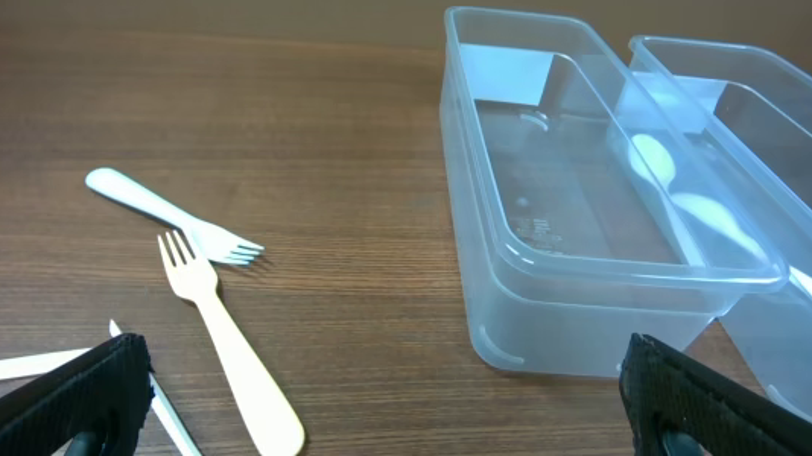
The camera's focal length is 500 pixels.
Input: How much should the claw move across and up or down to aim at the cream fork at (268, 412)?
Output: left: 5.8 centimetres, down: 13.4 centimetres
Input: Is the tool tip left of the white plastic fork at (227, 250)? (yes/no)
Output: no
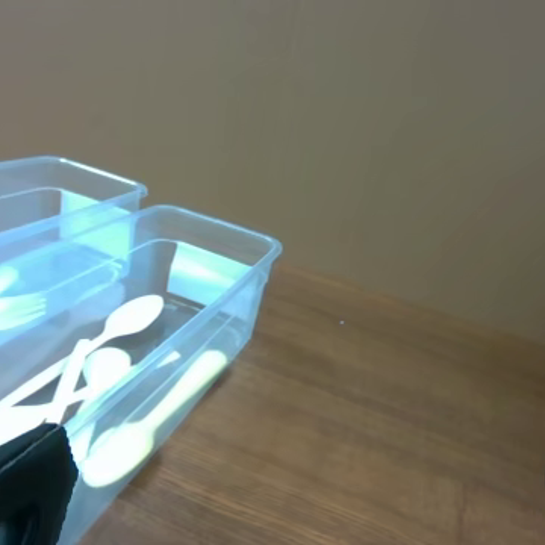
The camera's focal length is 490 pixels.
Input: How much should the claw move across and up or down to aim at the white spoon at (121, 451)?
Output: left: 10.5 centimetres, down: 13.2 centimetres
